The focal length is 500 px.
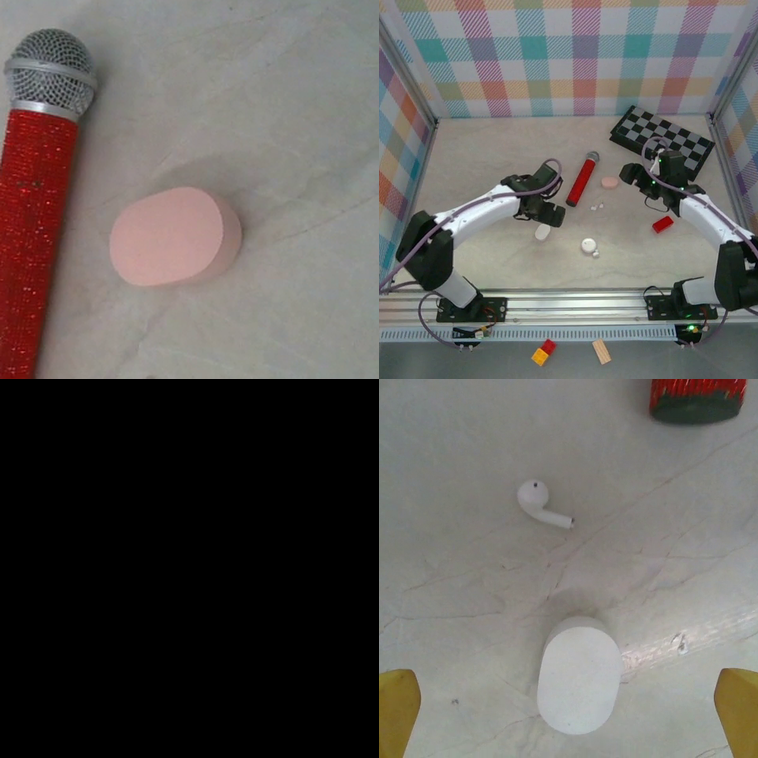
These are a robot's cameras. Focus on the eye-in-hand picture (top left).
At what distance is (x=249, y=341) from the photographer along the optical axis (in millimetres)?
215

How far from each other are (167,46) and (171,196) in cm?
9.1

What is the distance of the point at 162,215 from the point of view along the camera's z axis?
0.723ft

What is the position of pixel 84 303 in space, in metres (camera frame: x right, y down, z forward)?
(-0.058, 0.063, 0.265)

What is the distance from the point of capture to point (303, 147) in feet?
0.723

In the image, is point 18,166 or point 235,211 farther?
point 18,166

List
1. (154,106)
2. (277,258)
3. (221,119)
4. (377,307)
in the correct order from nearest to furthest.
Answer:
(377,307) → (277,258) → (221,119) → (154,106)

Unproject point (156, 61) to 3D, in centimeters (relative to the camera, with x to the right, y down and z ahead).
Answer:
(-1.8, -6.8, 27.0)

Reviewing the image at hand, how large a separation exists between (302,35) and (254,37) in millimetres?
22

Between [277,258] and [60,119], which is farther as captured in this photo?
[60,119]

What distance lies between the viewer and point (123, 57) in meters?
0.282

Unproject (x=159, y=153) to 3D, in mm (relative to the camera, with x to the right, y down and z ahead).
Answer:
(-16, -18, 257)

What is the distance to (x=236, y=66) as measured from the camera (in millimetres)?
244

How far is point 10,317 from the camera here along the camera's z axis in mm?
249

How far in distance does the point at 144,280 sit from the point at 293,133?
0.293ft

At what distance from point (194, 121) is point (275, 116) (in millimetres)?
40

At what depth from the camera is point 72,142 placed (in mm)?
267

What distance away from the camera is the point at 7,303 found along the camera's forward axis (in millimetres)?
249

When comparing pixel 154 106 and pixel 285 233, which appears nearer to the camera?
pixel 285 233

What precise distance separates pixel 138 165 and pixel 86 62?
0.061m

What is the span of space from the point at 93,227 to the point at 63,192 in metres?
0.025

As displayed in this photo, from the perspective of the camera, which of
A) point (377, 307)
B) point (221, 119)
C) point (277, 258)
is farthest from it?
point (221, 119)

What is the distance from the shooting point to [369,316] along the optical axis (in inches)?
7.68
